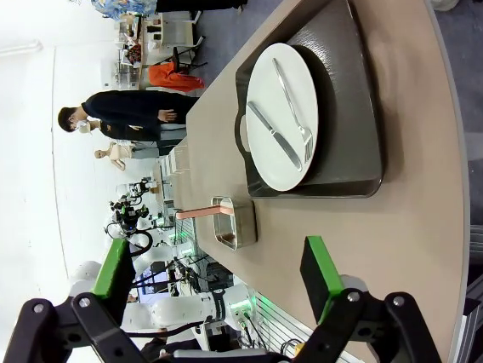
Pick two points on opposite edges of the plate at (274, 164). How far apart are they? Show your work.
Physical size ≈ 25.5 cm
Edges: (281, 43), (281, 190)
Size in pixels = 190 − 43 = 147 px
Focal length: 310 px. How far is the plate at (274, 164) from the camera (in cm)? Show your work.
Depth = focal length × physical size ÷ size in pixels = 310 × 25.5 ÷ 147 = 53.8 cm
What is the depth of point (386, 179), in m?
0.33
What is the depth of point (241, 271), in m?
0.83
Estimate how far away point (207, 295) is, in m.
1.13
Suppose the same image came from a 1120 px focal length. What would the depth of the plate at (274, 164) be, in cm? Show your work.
Depth = focal length × physical size ÷ size in pixels = 1120 × 25.5 ÷ 147 = 194.3 cm
